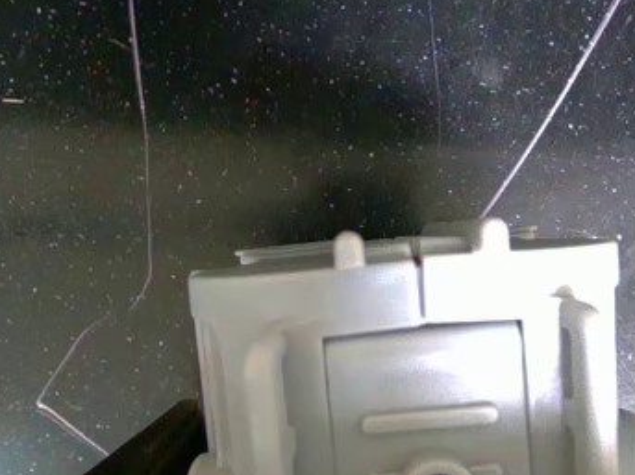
How far is the spot at pixel 350,43 to the spot at pixel 78,342 in cm? No need to be exact. 8
What's the z-distance of the spot at pixel 78,342 from the camera in cm? No need to be exact. 12
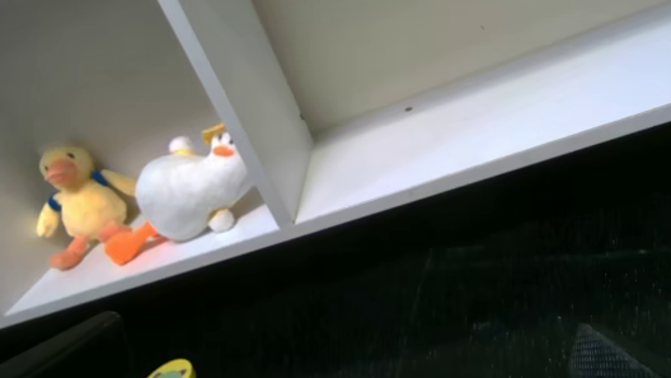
How far is the spot at pixel 526,341 to the spot at pixel 176,371 in cm? No need to be exact. 28
What's the z-distance of the spot at pixel 470,288 from the camera in cm? No need to be exact. 32
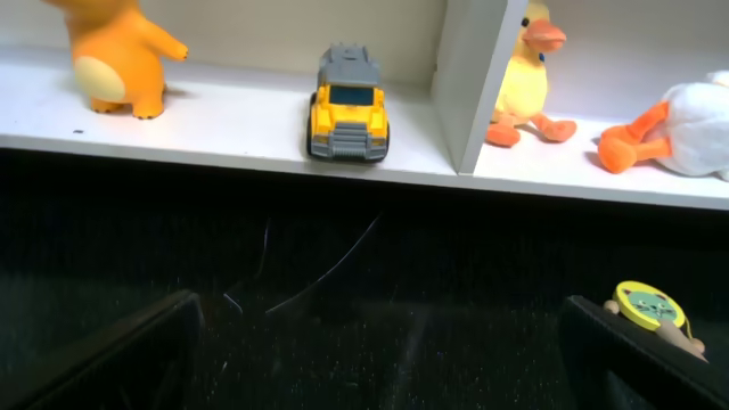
How far is the spot at pixel 271,276 to the spot at pixel 643,125 in cm? No need to be exact. 35
What's the z-distance of the spot at pixel 139,125 from the camera in cm? No need to be exact. 31
